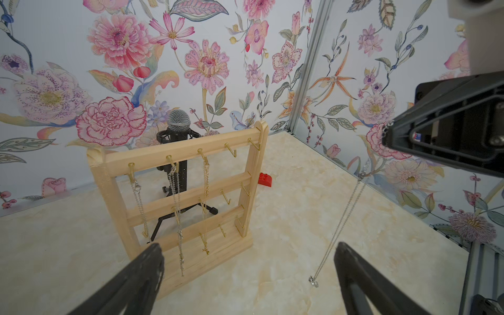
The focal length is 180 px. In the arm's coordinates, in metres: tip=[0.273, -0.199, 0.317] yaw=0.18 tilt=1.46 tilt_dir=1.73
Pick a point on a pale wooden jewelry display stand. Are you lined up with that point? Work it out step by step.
Pale wooden jewelry display stand: at (109, 165)
Where the gripper would land if lowered vertically: below the picture
Gap right in the picture ≈ -0.146 m
Gap up in the picture ≈ 0.100 m
Picture right, in the arm's axes = (cos(yaw), sin(yaw)) = (cos(0.18), sin(0.18)) = (0.984, 0.179)
Picture up, in the arm's axes = (-sin(yaw), cos(yaw)) = (-0.179, 0.984)
Move = gap right × picture right + gap up × picture up = -0.146 × (0.984, 0.179) + 0.100 × (-0.179, 0.984) = (-0.162, 0.072) m
Target = tip + move = (0.273, -0.199) + (-0.162, 0.072) = (0.111, -0.127) m
Distance to move = √((-0.162)² + 0.072²) = 0.177 m
Lined up (within 0.02 m)? 0.177 ≥ 0.02, so no
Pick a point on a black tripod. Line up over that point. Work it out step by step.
Black tripod: at (174, 136)
Where the gripper would land if lowered vertically: below the picture
Gap right in the picture ≈ -0.151 m
Gap up in the picture ≈ 0.292 m
Picture right, in the arm's axes = (cos(yaw), sin(yaw)) = (cos(0.18), sin(0.18)) = (0.984, 0.179)
Picture up, in the arm's axes = (-sin(yaw), cos(yaw)) = (-0.179, 0.984)
Move = gap right × picture right + gap up × picture up = -0.151 × (0.984, 0.179) + 0.292 × (-0.179, 0.984) = (-0.201, 0.260) m
Target = tip + move = (0.273, -0.199) + (-0.201, 0.260) = (0.072, 0.061) m
Distance to move = √((-0.201)² + 0.260²) = 0.329 m
Lined up before moving (within 0.02 m)? 0.329 ≥ 0.02, so no
